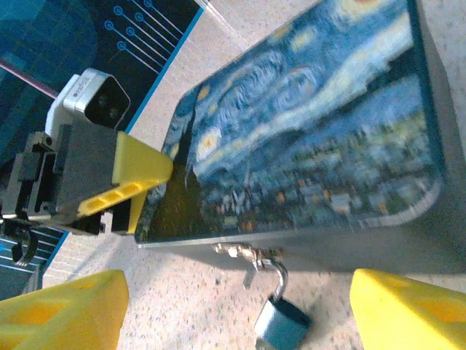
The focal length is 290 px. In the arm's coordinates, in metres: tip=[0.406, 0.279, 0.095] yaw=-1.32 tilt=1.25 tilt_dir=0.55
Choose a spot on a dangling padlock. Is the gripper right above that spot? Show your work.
Dangling padlock: pixel (280, 324)
Where the gripper would land: (352, 324)
Error right in the picture ≈ -0.029 m
Error up in the picture ≈ 0.001 m
Picture right, in the arm's axes = (cos(yaw), sin(yaw)) = (cos(-1.32), sin(-1.32)) = (0.248, -0.969)
Picture up, in the arm's axes = (-sin(yaw), cos(yaw)) = (0.969, 0.248)
Move = error right × picture right + error up × picture up = -0.029 × (0.248, -0.969) + 0.001 × (0.969, 0.248) = (-0.006, 0.028) m
Target = tip + move = (0.406, 0.279) + (-0.006, 0.028) = (0.400, 0.307) m
Length of the move = √((-0.006)² + 0.028²) = 0.029 m
Lined up (within 0.02 m)? 0.029 ≥ 0.02, so no
